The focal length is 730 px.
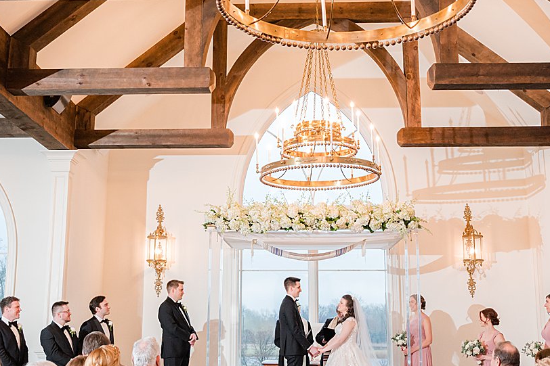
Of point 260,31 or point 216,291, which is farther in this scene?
point 216,291

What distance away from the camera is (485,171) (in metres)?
10.1

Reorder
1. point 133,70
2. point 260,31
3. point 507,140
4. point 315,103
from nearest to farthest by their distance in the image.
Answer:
point 260,31 → point 133,70 → point 507,140 → point 315,103

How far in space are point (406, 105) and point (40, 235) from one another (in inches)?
183

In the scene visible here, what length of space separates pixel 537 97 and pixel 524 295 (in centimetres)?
271

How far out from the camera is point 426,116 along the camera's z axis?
34.0 feet

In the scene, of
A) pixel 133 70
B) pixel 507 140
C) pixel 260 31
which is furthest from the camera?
pixel 507 140

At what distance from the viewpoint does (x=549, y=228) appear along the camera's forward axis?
9.29 metres

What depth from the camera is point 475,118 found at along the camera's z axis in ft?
33.6

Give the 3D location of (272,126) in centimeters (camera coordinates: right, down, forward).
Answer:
(-3, -83, 1079)

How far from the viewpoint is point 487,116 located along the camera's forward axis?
10.2m

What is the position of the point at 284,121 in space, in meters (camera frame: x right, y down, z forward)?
(0.14, -0.91, 10.72)

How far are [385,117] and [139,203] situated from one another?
12.2 ft

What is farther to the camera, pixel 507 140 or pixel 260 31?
pixel 507 140

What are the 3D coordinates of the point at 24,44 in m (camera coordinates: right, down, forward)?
(-2.33, -1.28, 6.82)

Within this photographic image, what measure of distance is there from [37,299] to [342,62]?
5.24 m

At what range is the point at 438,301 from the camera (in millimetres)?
9884

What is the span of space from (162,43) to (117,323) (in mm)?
3901

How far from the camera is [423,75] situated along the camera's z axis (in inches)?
418

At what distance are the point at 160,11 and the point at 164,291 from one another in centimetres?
391

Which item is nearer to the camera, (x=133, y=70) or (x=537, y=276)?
(x=133, y=70)

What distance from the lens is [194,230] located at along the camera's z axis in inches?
402

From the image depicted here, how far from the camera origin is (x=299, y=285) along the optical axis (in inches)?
329
